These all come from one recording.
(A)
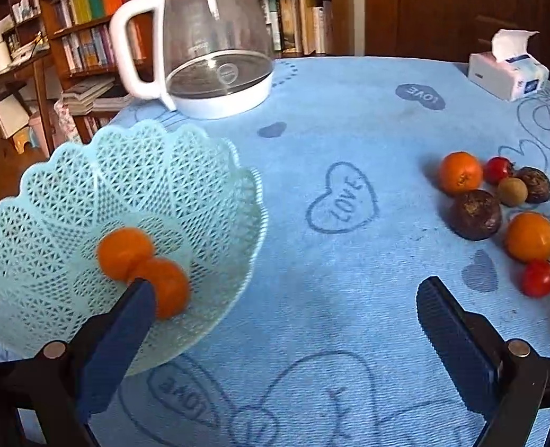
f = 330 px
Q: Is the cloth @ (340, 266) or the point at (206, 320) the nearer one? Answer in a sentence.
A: Comparing the cloth @ (340, 266) with the point at (206, 320), the nearer to the camera is the point at (206, 320).
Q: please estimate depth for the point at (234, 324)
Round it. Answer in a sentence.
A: As far as I can tell, the point at (234, 324) is 0.20 metres from the camera.
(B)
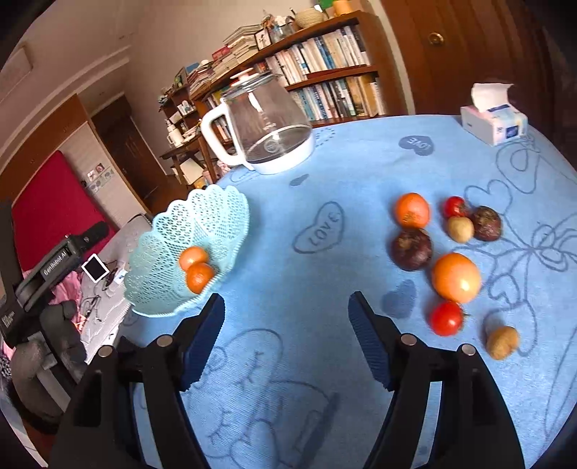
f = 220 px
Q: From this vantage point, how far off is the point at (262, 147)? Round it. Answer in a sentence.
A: The camera is separated from the point at (262, 147) by 0.38 metres.
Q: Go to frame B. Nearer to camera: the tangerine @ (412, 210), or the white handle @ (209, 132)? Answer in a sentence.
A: Of the tangerine @ (412, 210) and the white handle @ (209, 132), the camera is closer to the tangerine.
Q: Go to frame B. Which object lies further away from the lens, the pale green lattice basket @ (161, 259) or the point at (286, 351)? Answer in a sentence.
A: Seen from the camera, of the pale green lattice basket @ (161, 259) and the point at (286, 351) the further one is the pale green lattice basket @ (161, 259).
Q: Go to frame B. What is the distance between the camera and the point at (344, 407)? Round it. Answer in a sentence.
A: Looking through the camera, the point at (344, 407) is about 0.12 metres away.
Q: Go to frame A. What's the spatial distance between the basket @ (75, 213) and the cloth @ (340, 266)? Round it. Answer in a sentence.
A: In the real scene, the basket @ (75, 213) and the cloth @ (340, 266) are separated by 0.22 metres, point to point.
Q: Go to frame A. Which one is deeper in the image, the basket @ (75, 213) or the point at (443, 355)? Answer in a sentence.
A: Between the point at (443, 355) and the basket @ (75, 213), the object deeper in the scene is the basket @ (75, 213).
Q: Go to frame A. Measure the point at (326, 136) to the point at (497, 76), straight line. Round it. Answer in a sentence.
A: The direct distance between the point at (326, 136) and the point at (497, 76) works out to 0.30 metres.
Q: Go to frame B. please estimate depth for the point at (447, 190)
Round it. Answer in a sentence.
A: The scene depth at the point at (447, 190) is 0.22 metres.
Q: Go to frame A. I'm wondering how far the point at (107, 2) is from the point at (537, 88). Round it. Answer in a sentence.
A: The actual distance between the point at (537, 88) and the point at (107, 2) is close to 1.69 metres.
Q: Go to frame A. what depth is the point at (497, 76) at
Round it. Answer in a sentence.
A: Along the camera's viewing axis, the point at (497, 76) is 0.36 metres out.
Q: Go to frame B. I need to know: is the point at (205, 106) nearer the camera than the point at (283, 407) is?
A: Nope
